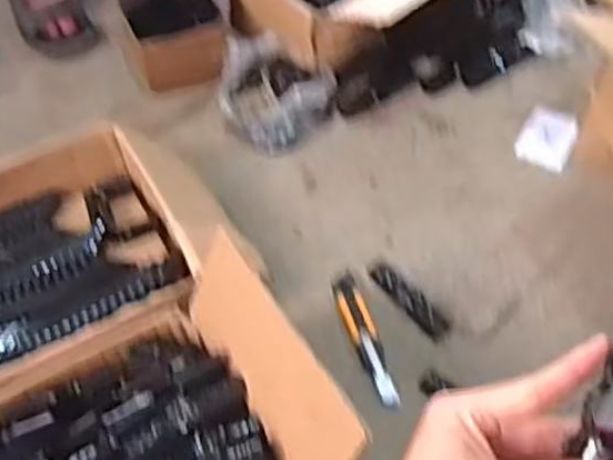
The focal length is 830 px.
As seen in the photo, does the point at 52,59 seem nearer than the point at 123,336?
No

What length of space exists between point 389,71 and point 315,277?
0.37 meters

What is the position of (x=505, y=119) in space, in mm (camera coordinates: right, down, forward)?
(295, -163, 1245)

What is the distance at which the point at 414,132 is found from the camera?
1240 millimetres

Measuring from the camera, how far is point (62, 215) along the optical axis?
1.09 meters

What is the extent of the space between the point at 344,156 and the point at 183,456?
57.5cm

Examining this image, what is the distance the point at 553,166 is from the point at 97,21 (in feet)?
2.49

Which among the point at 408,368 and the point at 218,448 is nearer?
the point at 218,448

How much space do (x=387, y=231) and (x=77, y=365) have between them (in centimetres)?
45.5

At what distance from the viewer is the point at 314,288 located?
1056 mm

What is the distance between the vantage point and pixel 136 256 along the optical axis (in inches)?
41.19

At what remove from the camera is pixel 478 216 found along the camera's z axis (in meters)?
1.14

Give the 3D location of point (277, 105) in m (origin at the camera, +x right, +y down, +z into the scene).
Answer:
(-0.044, -0.187, 1.254)

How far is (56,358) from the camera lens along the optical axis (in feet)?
2.91

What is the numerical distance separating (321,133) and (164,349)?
0.47m

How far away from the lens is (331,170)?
1.21 meters

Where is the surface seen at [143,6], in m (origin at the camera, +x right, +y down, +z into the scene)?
(-0.260, -0.358, 1.334)

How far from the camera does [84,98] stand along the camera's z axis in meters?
1.31

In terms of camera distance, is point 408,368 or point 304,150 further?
point 304,150

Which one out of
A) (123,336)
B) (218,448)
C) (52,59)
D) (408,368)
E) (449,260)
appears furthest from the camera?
(52,59)

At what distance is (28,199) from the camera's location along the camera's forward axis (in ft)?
3.60

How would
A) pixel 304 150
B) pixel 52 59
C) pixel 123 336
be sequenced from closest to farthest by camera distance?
pixel 123 336 → pixel 304 150 → pixel 52 59

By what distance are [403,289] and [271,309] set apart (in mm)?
340
